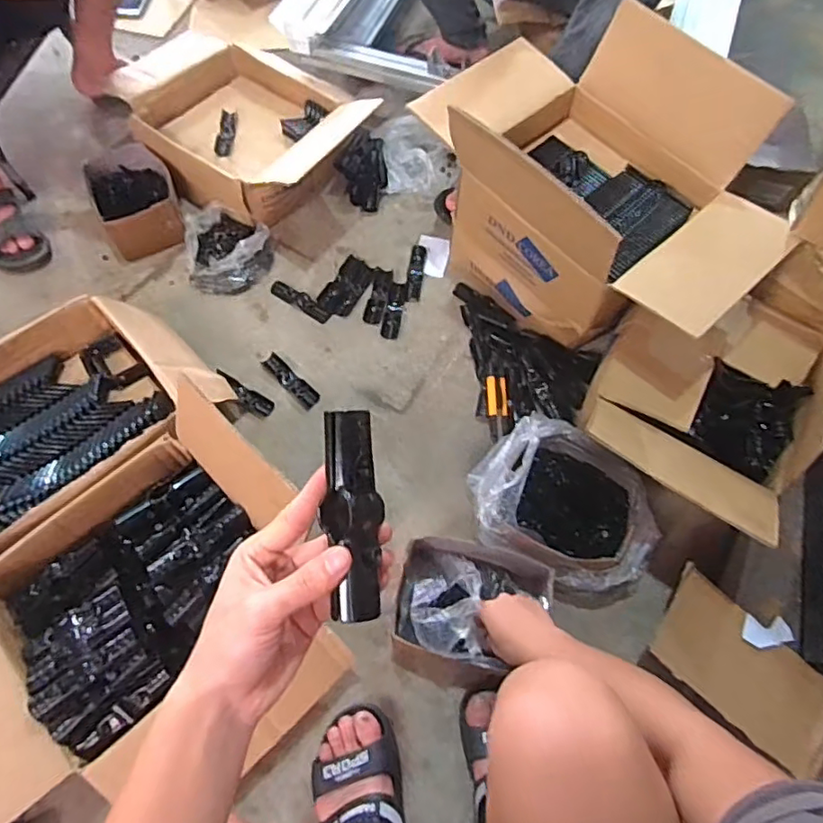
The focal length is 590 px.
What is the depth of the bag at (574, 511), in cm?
87.6
